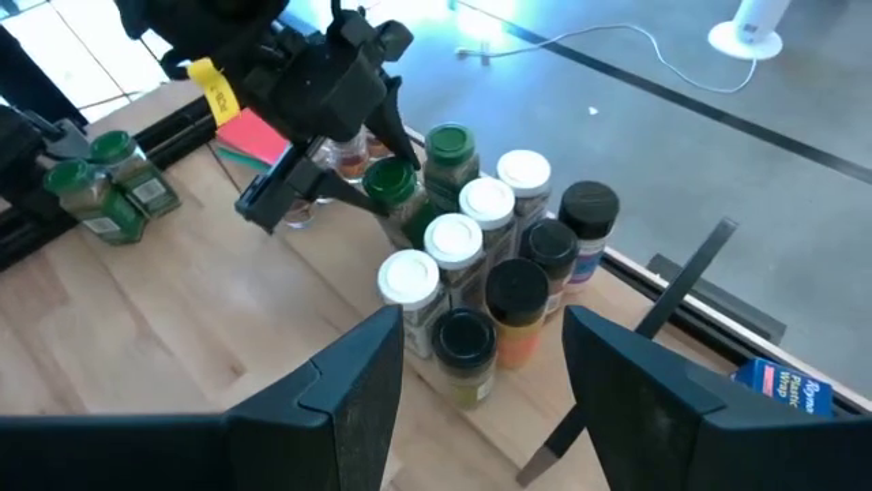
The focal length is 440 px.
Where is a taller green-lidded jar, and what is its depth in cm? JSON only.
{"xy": [116, 152], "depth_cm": 49.1}
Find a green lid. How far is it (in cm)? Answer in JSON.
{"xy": [450, 137], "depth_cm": 39.6}
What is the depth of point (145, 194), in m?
0.535
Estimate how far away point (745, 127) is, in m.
1.692
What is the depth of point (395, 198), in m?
0.353
